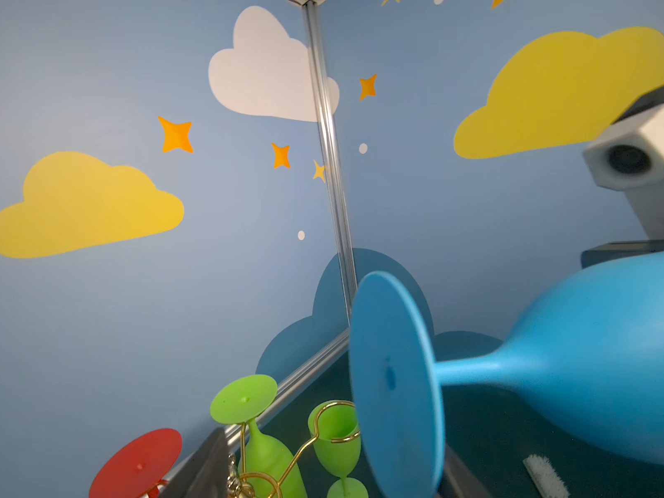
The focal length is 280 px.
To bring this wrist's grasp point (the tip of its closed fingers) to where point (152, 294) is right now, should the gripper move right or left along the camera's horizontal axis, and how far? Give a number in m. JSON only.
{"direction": "left", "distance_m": 0.312}

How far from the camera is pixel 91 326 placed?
0.403 m

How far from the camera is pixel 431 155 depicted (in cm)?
69.3

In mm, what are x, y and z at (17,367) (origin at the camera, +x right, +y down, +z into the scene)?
(-421, 146, 339)

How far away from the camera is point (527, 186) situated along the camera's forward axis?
598 millimetres

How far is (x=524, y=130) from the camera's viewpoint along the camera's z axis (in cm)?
58.3

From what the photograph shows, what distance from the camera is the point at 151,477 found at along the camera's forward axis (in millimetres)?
213

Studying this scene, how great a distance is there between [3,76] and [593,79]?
858 millimetres

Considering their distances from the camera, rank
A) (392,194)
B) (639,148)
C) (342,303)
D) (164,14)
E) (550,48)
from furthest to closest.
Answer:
1. (342,303)
2. (392,194)
3. (550,48)
4. (164,14)
5. (639,148)

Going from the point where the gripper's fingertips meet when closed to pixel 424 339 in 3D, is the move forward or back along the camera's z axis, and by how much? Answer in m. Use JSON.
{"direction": "back", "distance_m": 0.016}

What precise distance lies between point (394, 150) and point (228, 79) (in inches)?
16.12

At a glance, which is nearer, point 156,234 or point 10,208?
point 10,208

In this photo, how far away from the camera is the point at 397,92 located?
0.705 meters

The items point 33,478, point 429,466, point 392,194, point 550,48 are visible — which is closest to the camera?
point 429,466

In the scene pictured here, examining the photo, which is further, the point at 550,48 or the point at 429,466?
the point at 550,48

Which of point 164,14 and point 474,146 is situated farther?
point 474,146

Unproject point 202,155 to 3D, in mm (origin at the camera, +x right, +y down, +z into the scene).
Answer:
(-254, -166, 549)

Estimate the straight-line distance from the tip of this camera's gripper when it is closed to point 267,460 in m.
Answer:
0.263

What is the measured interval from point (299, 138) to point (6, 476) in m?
0.779

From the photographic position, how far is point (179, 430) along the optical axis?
19.66 inches

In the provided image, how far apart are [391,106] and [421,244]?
32.6 cm

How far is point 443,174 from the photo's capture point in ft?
2.249

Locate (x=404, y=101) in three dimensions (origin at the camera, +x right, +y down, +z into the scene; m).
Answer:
(0.166, -0.318, 0.702)

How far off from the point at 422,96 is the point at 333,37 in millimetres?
288

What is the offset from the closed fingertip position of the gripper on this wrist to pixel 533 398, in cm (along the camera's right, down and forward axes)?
(7.8, -1.0, 1.1)

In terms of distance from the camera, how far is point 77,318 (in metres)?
0.391

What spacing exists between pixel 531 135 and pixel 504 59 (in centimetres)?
14.2
